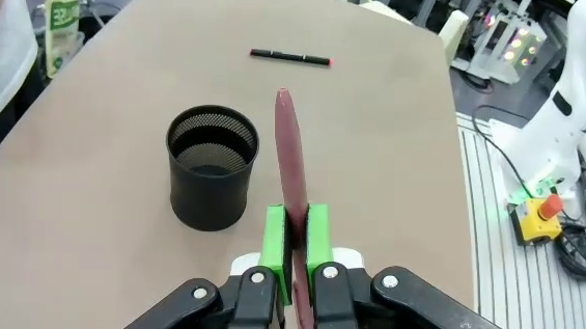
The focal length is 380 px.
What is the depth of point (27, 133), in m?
0.39
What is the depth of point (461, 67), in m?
2.39
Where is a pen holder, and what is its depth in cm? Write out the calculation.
Pixel: (213, 140)
Opposite edges: (213, 106), (213, 229)
Span in the image = 229 - 106 = 123 px
Physical span ≈ 12.3 cm
Depth = focal length * physical span / span in the image = 380 * 12.3 / 123 = 38.0 cm
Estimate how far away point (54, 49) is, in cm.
146.2
